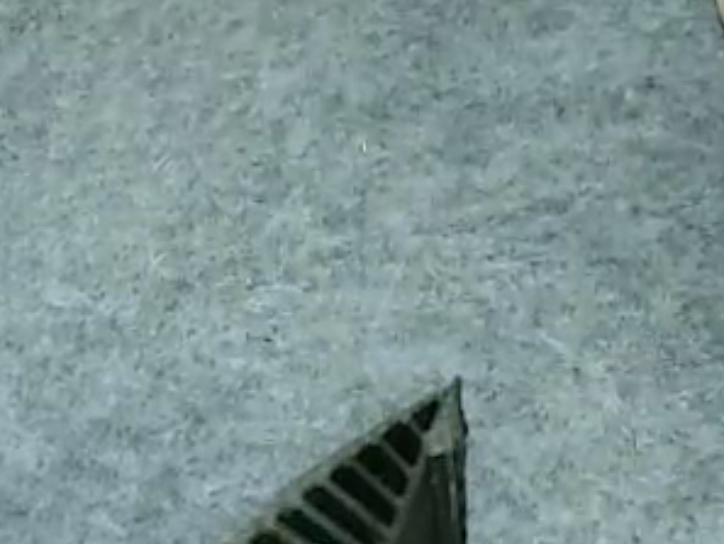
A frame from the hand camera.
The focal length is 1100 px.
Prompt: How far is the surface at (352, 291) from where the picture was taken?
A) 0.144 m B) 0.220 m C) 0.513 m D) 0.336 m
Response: B)

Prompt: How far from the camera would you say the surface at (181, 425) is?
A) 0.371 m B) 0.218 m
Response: B)

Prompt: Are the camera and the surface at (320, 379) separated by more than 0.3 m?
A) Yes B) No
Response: B)

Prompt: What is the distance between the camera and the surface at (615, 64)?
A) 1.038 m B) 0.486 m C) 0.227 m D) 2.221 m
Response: C)

